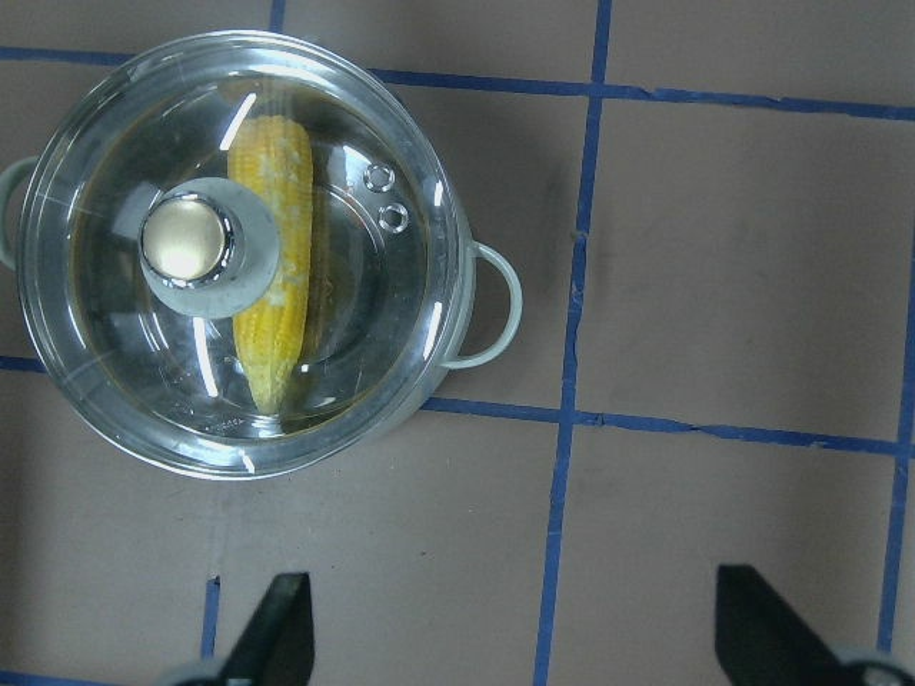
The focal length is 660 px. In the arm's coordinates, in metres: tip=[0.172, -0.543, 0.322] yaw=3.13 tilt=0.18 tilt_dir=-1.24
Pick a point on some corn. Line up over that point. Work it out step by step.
Corn: at (272, 149)
Where the gripper would land: (507, 456)
Offset right in the picture ~ -0.137 m
Offset up in the picture ~ 0.194 m
Picture right, in the arm's axes = (cos(yaw), sin(yaw)) = (cos(3.13), sin(3.13)) = (-1.000, 0.012)
Picture up, in the arm's axes = (-sin(yaw), cos(yaw)) = (-0.012, -1.000)
Move = offset right * picture right + offset up * picture up = -0.137 * (-1.000, 0.012) + 0.194 * (-0.012, -1.000) = (0.135, -0.196) m
Goal = tip + move = (0.172, -0.543) + (0.135, -0.196) = (0.307, -0.739) m
Distance to move = sqrt(0.135**2 + (-0.196)**2) = 0.238 m
Lined up already (within 0.02 m)? 0.238 >= 0.02, so no
